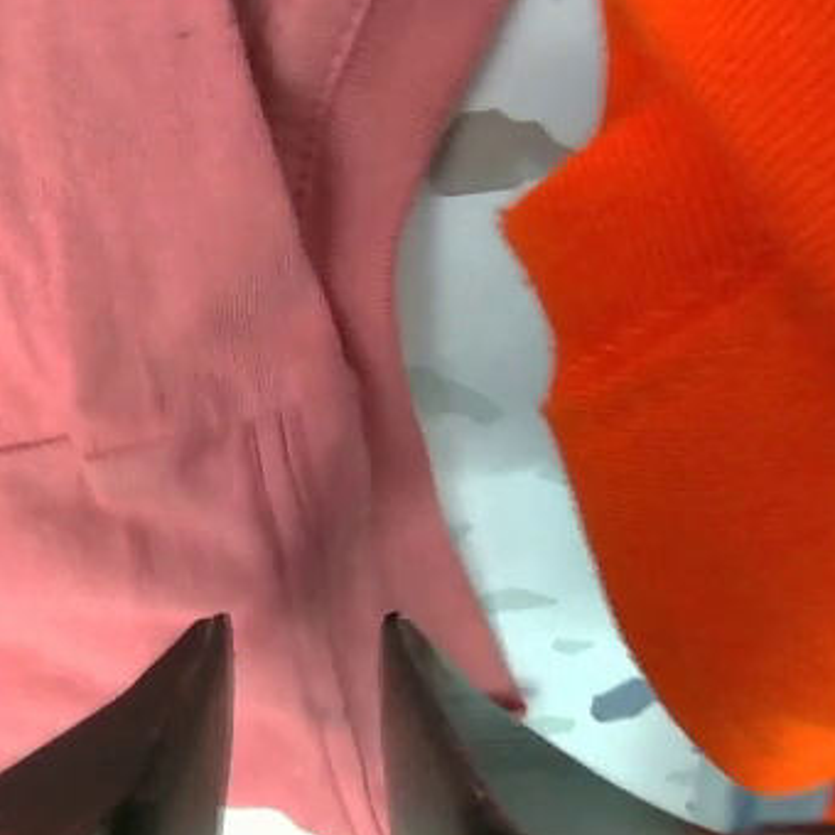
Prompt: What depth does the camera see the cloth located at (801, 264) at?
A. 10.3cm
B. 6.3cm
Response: B

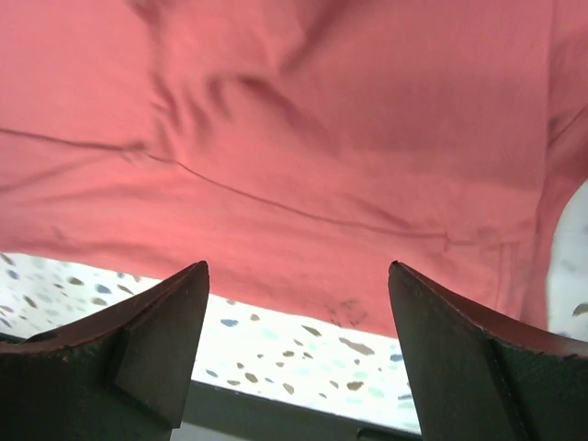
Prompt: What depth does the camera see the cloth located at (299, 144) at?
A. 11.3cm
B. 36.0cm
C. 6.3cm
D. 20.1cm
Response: D

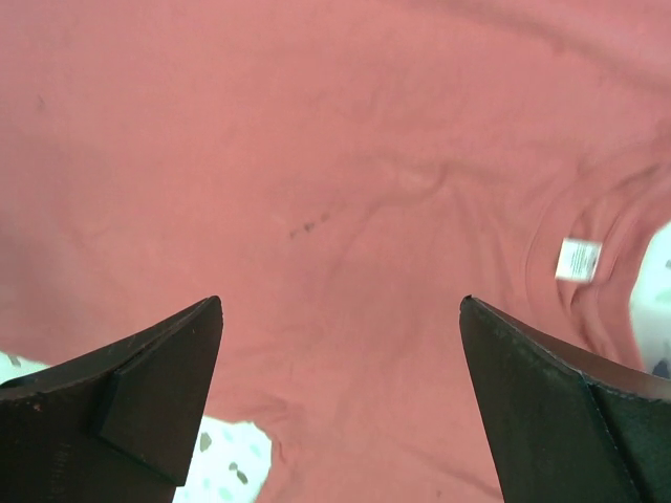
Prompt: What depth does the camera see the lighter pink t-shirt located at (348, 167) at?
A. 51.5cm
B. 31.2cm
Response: B

